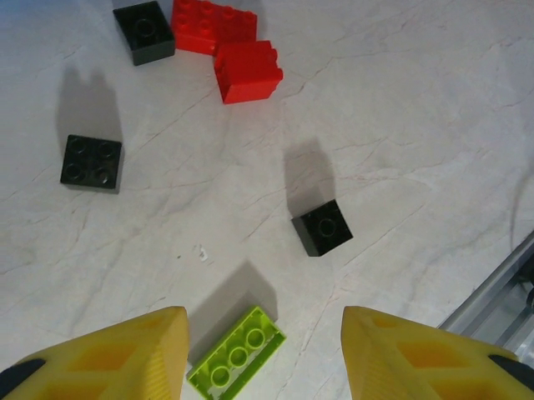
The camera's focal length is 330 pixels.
Q: Counting items across the picture from one side, which side, left or right, should you count from for the black lego cube @ (321,228) to be counted before the lime-green studded plastic brick @ (223,372)?
A: Right
Q: To drag a selection box from the center of the lime-green studded plastic brick @ (223,372) to the center of the black lego cube @ (321,228) in top-origin pixel coordinates, would the y displacement be positive or negative?
A: Negative
Q: Coming at the black lego cube @ (321,228) from the same side as the lime-green studded plastic brick @ (223,372): is that the right or left in the camera image?
A: Left
